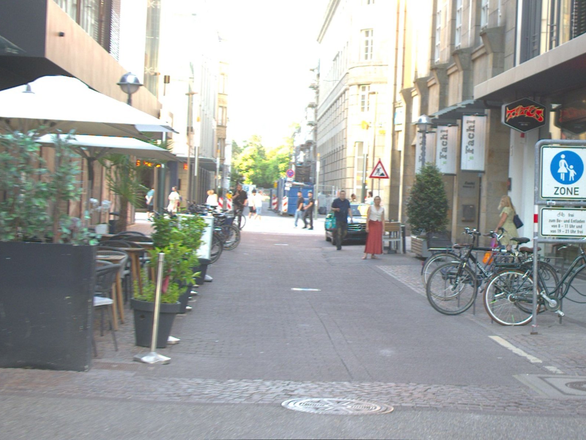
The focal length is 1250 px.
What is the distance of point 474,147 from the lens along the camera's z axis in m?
33.1

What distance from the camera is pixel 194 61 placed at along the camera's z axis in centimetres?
7799

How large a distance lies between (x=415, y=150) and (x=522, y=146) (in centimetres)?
2192

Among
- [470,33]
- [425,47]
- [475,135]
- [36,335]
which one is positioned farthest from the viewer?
[425,47]

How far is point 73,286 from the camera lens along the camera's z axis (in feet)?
32.7

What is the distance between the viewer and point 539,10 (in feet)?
96.2

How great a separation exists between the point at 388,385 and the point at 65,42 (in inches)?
517

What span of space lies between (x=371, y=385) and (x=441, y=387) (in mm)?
594

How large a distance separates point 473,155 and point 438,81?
1436 centimetres

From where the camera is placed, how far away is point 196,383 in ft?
33.4

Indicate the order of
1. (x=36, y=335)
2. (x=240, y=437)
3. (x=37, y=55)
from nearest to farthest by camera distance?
1. (x=240, y=437)
2. (x=36, y=335)
3. (x=37, y=55)

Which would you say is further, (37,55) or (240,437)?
(37,55)

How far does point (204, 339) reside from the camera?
43.9ft

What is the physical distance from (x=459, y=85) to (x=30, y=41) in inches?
925

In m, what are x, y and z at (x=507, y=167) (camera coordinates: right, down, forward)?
(5.61, -1.35, 32.72)

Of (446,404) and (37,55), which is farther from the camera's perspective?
(37,55)

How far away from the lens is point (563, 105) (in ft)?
93.0

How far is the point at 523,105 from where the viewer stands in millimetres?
27023

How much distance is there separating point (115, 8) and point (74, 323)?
93.4ft

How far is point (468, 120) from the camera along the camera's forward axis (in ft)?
122

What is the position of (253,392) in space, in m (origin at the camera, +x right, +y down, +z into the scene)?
(-0.30, 1.30, 9.52)

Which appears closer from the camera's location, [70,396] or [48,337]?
[70,396]

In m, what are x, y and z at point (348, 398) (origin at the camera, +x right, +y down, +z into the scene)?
(0.41, 1.33, 9.44)
